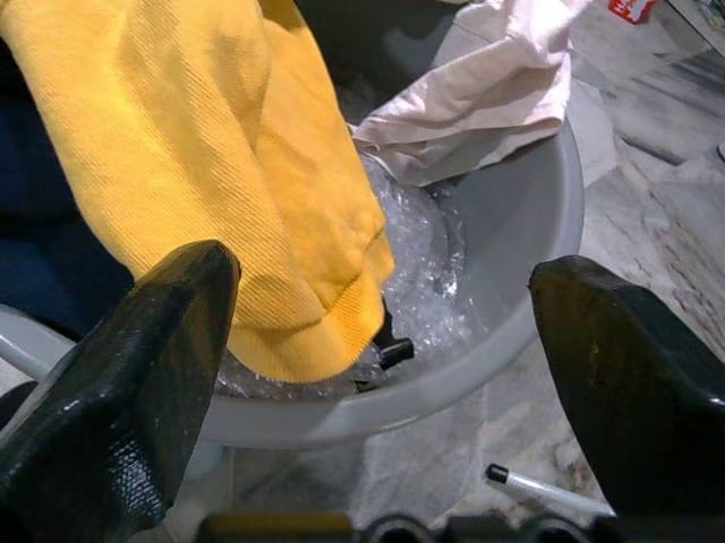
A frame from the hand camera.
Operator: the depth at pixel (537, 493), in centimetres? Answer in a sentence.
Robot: From where the picture was taken, pixel (537, 493) is about 77.2 centimetres away.
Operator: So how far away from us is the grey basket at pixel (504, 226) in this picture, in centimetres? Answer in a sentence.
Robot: From the viewpoint of this photo, the grey basket at pixel (504, 226) is 28.5 centimetres away.
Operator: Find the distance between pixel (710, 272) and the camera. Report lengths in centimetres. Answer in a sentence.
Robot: The range from the camera to pixel (710, 272) is 117.9 centimetres.
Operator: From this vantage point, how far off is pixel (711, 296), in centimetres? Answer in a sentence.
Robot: In camera coordinates, pixel (711, 296) has a depth of 114.2 centimetres.
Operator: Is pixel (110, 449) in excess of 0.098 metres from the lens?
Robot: No.
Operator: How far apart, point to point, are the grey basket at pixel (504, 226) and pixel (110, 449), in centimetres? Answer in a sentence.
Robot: The estimated distance from pixel (110, 449) to the grey basket at pixel (504, 226) is 26.1 centimetres.
